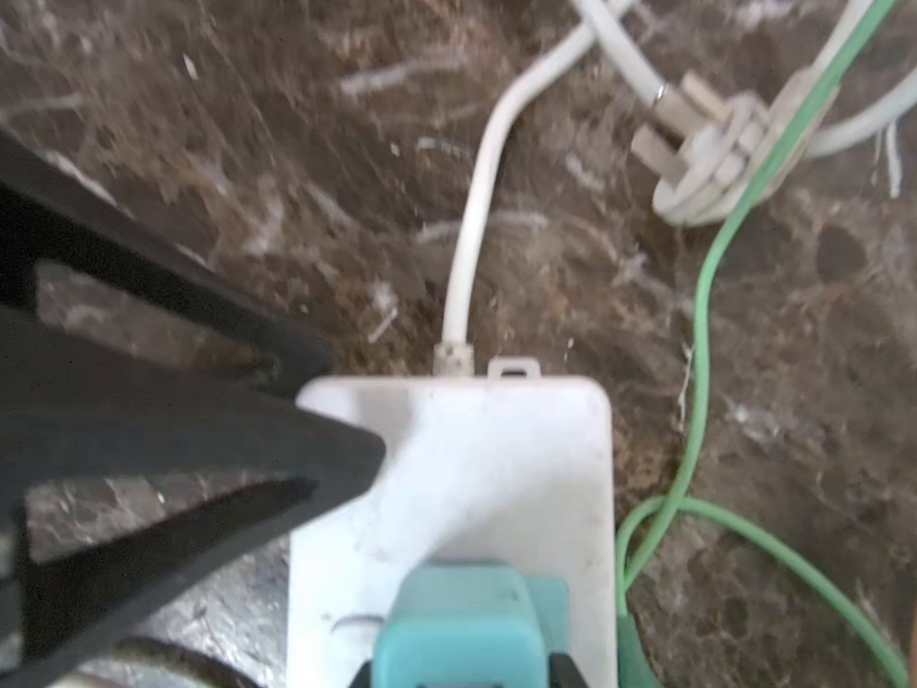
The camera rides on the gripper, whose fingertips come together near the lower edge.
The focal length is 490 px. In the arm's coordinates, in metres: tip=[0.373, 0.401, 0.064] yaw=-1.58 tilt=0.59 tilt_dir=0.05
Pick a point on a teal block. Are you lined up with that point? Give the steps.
Teal block: at (462, 652)
Going straight down, the gripper lands at: (461, 682)
Error right in the image ≈ 0.001 m
Error up in the image ≈ 0.014 m
Image right, in the arm's axes = (cos(yaw), sin(yaw)) = (cos(-1.58), sin(-1.58)) = (-0.009, -1.000)
Image up, in the arm's axes = (-sin(yaw), cos(yaw)) = (1.000, -0.009)
Move = error right × image right + error up × image up = 0.001 × (-0.009, -1.000) + 0.014 × (1.000, -0.009) = (0.014, -0.001) m
New position = tip + move = (0.373, 0.401) + (0.014, -0.001) = (0.387, 0.400) m
Length of the move = √(0.014² + (-0.001)²) = 0.014 m
Lined up (within 0.02 m)? 0.014 < 0.02, so yes
